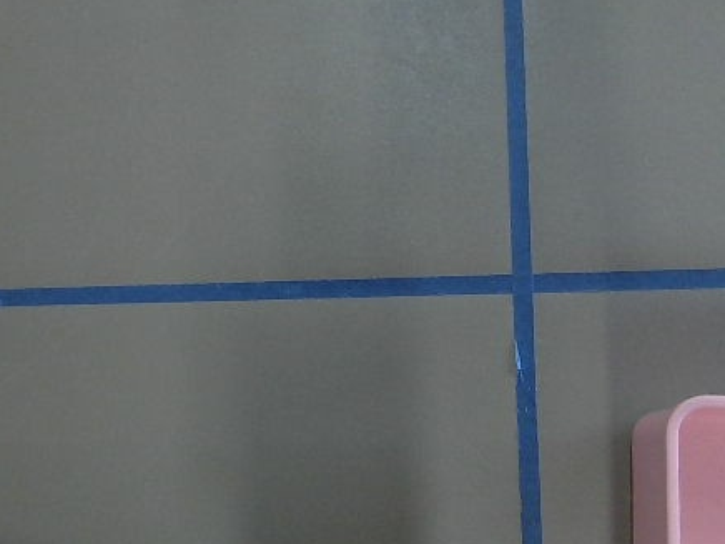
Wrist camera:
the spot at pixel (396, 436) distance to camera: 397 millimeters
the spot at pixel (45, 117) depth value: 449 millimeters
estimated depth of the spot at pixel (551, 107): 412 millimeters
range the spot at pixel (627, 445) to the spot at pixel (408, 50): 238 millimeters
